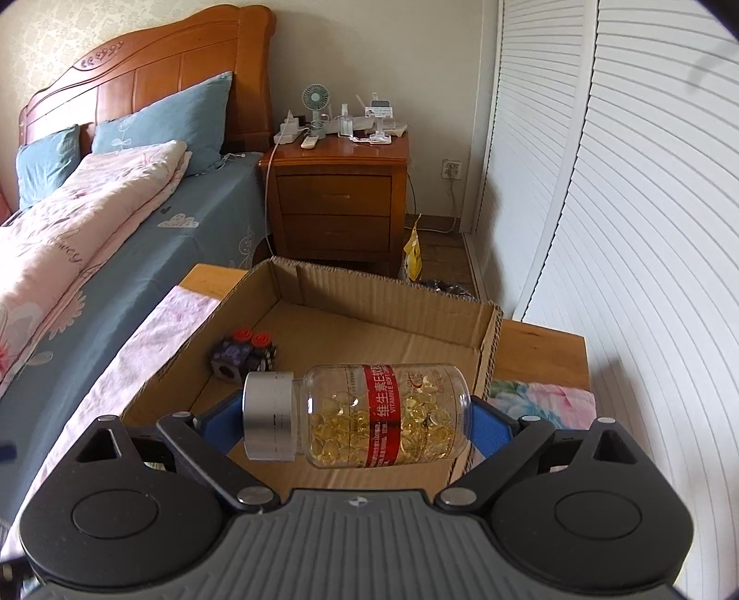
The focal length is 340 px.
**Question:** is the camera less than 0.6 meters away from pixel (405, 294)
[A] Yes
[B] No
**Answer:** A

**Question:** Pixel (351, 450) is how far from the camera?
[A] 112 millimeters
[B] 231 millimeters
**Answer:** A

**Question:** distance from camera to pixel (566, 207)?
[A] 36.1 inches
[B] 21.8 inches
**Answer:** B

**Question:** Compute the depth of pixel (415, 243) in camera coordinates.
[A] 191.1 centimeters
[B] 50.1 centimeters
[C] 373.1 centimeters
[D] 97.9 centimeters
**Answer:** D

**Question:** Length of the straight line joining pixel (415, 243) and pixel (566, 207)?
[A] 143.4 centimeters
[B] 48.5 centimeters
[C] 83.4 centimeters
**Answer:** B

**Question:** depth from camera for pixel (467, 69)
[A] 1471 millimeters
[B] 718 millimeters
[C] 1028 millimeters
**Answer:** C

